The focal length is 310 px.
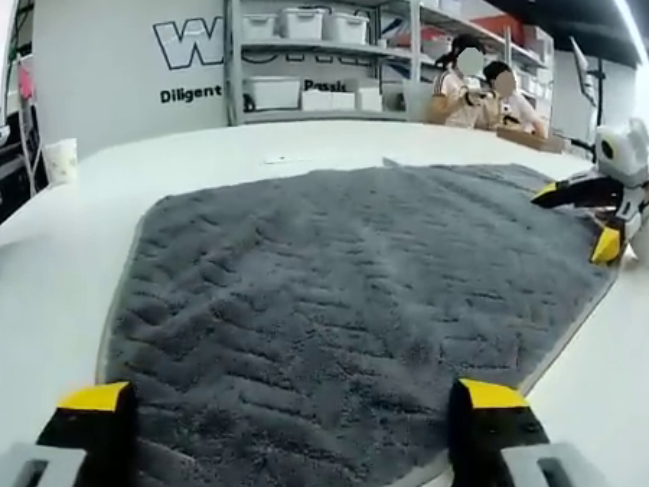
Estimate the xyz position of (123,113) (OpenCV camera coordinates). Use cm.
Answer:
(-163.9, -112.1, 196.9)

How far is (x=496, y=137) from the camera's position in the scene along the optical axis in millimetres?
1212

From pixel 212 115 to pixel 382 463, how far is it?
9.032 feet

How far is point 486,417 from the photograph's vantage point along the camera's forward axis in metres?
0.08

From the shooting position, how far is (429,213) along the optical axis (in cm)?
28.7

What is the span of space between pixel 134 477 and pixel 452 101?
1761 millimetres

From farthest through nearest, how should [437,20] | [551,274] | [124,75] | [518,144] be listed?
[437,20], [124,75], [518,144], [551,274]

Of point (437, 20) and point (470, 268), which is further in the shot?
point (437, 20)

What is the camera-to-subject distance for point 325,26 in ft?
6.42

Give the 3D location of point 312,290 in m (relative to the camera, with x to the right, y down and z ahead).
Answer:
(-0.007, 0.027, 0.177)

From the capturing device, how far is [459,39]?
1.38 metres

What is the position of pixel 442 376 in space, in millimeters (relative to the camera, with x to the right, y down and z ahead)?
(55, 60, 123)

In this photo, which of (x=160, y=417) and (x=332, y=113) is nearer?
(x=160, y=417)

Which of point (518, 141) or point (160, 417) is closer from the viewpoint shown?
point (160, 417)

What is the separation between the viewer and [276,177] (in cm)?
38.9

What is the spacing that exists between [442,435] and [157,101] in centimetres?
277.4

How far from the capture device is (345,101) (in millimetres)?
2458

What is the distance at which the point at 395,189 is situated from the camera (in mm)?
349

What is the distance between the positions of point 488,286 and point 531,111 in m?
2.41

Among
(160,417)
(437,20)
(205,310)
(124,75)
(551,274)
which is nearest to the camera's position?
(160,417)

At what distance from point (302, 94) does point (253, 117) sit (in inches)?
17.91

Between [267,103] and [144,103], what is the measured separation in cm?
106.0

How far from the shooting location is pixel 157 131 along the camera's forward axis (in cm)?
220.9
